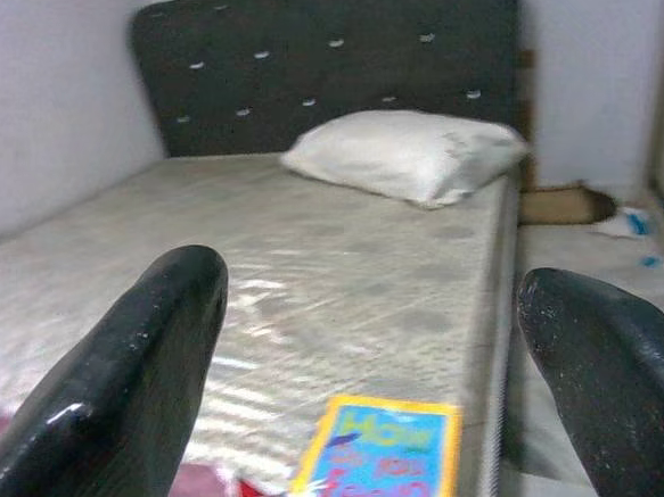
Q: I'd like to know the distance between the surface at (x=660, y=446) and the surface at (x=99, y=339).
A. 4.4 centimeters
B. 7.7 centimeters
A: B
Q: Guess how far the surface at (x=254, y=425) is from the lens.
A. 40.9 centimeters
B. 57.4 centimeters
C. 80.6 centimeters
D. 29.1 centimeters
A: B
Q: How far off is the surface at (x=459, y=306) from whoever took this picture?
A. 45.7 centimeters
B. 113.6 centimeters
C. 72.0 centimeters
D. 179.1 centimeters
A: C
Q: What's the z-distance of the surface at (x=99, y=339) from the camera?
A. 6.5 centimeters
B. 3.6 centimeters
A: A
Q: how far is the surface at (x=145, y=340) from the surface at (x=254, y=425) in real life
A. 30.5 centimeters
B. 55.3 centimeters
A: B
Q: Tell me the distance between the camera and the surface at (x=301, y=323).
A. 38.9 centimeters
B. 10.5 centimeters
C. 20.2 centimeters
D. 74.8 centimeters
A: D
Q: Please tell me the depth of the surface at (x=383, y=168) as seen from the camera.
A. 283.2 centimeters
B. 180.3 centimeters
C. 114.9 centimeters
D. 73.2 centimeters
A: C
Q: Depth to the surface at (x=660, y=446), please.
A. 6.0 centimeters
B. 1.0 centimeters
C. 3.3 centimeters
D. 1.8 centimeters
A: A
